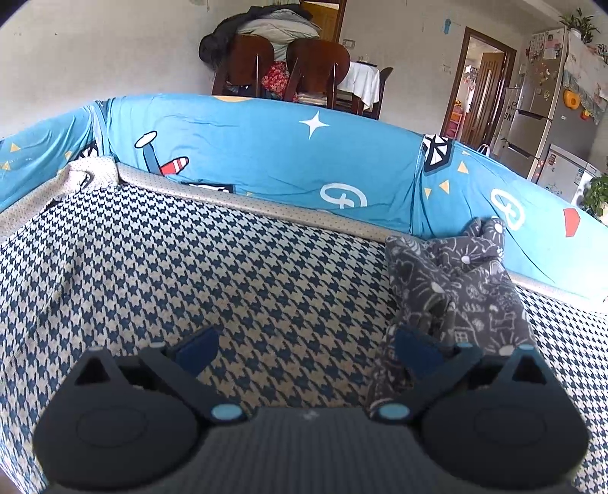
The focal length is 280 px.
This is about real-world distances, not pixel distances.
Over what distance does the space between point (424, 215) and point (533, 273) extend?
0.257 m

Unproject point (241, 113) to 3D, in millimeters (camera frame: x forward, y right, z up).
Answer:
(431, -119, 257)

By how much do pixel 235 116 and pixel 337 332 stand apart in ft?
1.280

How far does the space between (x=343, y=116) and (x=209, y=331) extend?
41.1 cm

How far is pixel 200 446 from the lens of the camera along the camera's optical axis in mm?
49

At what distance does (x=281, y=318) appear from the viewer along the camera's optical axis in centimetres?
29.6

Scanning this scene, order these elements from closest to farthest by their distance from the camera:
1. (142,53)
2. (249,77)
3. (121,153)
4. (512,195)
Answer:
1. (512,195)
2. (121,153)
3. (142,53)
4. (249,77)

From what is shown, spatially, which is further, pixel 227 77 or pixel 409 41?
pixel 409 41

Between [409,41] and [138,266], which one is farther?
[409,41]

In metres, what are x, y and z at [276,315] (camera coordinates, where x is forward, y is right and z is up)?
(0.299, -0.036, -0.056)

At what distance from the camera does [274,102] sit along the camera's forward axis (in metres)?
0.433

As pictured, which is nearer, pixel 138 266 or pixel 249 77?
pixel 138 266

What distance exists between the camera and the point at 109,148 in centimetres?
47.7

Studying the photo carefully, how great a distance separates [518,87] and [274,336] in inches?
121.28

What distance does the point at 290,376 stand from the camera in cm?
24.6

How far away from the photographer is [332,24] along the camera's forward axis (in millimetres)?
2873

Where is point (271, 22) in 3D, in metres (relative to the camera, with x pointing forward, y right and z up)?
(1.069, -0.202, 1.246)

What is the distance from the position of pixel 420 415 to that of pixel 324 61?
64.07 inches

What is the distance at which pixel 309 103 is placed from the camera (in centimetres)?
147.7

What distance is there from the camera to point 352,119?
41.5 cm

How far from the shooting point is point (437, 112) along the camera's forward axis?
10.711 ft

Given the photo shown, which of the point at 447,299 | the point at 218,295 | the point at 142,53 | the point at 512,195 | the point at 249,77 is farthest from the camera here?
the point at 249,77

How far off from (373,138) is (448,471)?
446mm
